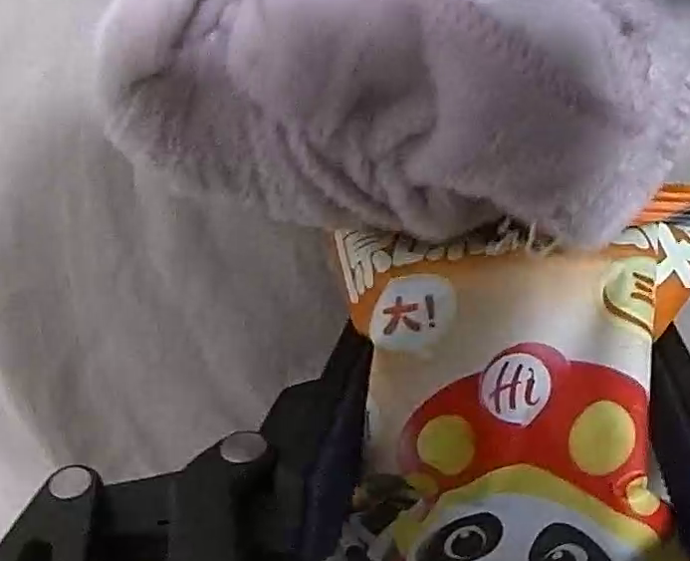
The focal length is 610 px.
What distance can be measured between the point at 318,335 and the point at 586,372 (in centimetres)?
5.4

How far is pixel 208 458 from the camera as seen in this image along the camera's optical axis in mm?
82

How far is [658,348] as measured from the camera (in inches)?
3.53

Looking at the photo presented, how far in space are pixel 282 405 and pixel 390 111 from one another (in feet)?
0.157

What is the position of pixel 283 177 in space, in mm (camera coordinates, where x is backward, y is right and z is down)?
(-95, -10, -16)

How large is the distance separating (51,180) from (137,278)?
33mm

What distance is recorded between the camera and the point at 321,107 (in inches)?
3.35

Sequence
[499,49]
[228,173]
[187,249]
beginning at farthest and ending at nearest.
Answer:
[187,249], [228,173], [499,49]

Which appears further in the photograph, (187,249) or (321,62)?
(187,249)

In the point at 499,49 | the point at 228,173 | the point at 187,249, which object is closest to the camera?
the point at 499,49

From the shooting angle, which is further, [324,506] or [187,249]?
[187,249]

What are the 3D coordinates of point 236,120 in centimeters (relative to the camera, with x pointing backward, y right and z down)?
(-9.2, -1.7, -2.4)

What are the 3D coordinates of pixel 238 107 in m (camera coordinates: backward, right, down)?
(-0.091, -0.017, -0.026)

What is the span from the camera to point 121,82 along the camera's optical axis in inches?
3.69

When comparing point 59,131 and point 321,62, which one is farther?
point 59,131

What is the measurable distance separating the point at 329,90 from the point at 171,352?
0.234 ft

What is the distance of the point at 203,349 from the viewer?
127mm

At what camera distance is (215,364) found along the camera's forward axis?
0.416ft

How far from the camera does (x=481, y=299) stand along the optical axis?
8.9 cm

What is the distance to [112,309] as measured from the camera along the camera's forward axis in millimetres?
131

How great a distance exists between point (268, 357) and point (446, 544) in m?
0.055

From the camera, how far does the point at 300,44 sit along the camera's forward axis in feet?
0.267

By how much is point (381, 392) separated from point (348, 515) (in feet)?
0.067
